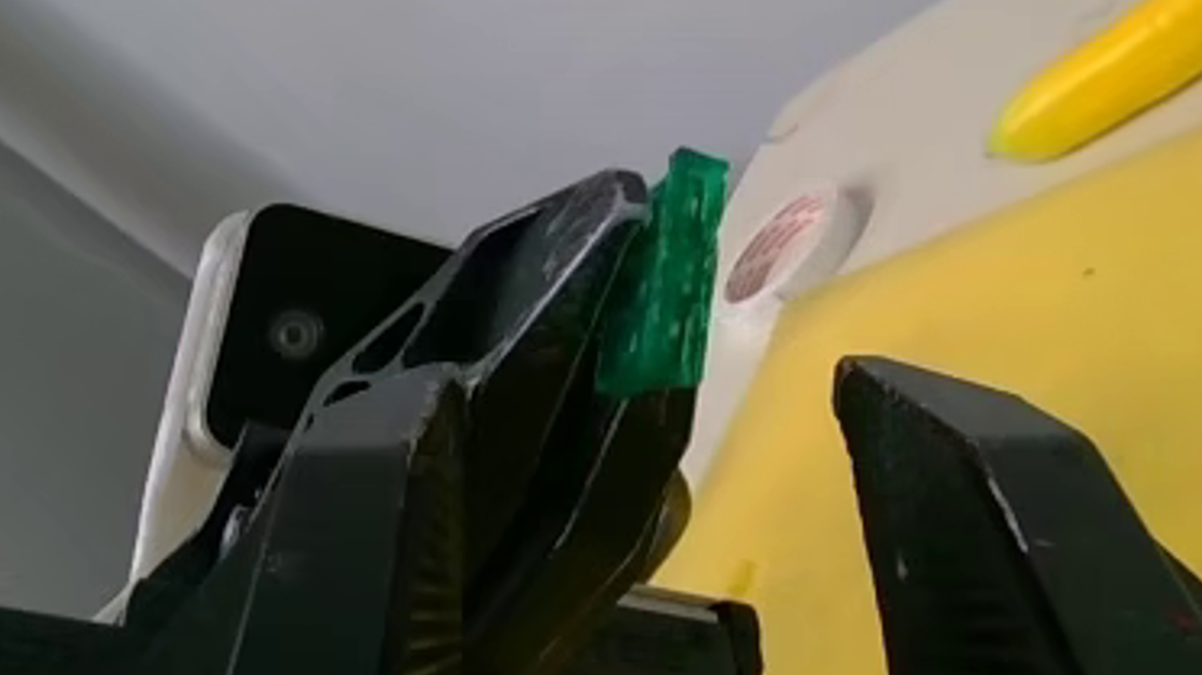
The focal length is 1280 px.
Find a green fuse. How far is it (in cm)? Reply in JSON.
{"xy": [657, 324], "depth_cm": 10.0}
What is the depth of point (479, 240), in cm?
12.1
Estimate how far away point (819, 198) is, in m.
0.70
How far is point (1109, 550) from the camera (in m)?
0.07
